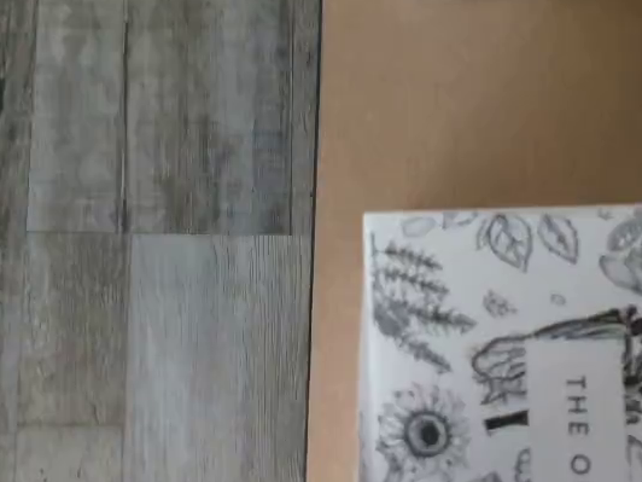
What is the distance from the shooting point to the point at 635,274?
0.113 m

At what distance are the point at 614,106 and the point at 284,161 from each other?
6.44 inches

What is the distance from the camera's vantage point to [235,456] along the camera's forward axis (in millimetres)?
369

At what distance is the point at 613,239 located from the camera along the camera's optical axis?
11.4cm

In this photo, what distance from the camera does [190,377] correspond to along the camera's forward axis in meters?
0.373

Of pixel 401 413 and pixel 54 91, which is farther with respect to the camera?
pixel 54 91

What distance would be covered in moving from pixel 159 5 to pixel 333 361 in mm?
216

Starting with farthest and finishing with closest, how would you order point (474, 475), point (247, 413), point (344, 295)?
point (247, 413), point (344, 295), point (474, 475)

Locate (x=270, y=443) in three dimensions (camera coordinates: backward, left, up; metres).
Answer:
(-0.368, 0.025, -0.102)

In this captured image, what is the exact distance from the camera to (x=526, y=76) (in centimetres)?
30.1

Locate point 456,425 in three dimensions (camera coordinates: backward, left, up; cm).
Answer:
(-11.3, -2.1, -2.9)

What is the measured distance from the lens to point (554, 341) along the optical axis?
0.368 feet

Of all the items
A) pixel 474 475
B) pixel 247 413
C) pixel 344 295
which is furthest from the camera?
pixel 247 413

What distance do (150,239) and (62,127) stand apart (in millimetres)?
75

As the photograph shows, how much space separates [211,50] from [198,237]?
99 millimetres

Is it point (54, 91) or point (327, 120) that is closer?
point (327, 120)

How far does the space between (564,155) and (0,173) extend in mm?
280

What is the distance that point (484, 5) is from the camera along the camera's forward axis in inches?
11.96

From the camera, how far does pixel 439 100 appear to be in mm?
302

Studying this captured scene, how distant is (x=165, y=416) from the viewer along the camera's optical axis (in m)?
0.372

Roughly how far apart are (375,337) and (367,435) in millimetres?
17

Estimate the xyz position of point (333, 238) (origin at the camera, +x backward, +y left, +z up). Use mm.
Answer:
(-301, -5, 1)

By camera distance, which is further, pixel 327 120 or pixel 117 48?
pixel 117 48
